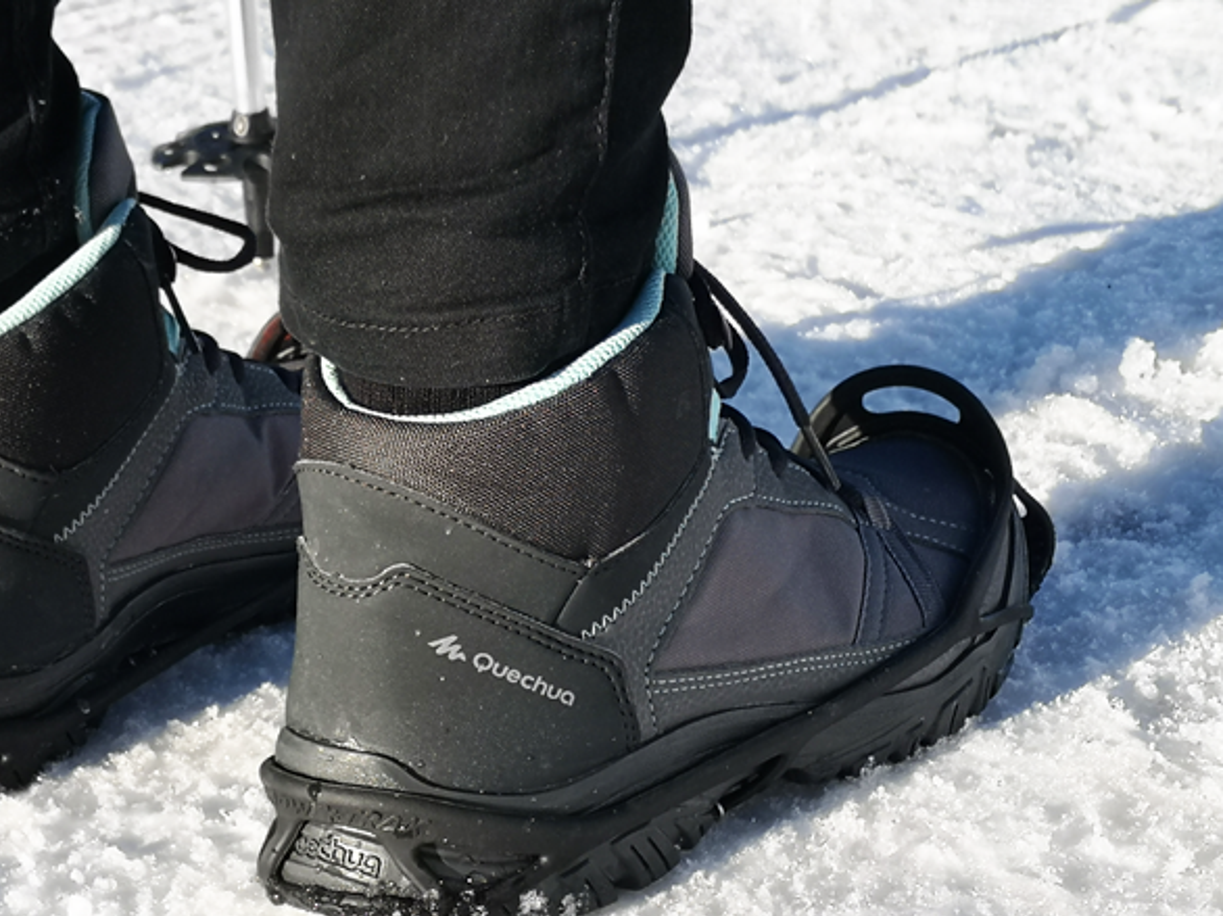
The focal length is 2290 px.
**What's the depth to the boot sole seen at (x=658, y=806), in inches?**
25.9

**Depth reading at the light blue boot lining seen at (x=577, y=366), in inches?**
24.0

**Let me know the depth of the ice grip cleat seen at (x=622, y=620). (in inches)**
25.1

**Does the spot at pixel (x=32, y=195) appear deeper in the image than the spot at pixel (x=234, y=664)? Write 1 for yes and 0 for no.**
0

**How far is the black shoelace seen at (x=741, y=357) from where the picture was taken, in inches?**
27.1

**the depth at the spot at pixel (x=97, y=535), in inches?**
28.3

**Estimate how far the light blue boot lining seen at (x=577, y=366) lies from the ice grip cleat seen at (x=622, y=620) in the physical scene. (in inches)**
3.0

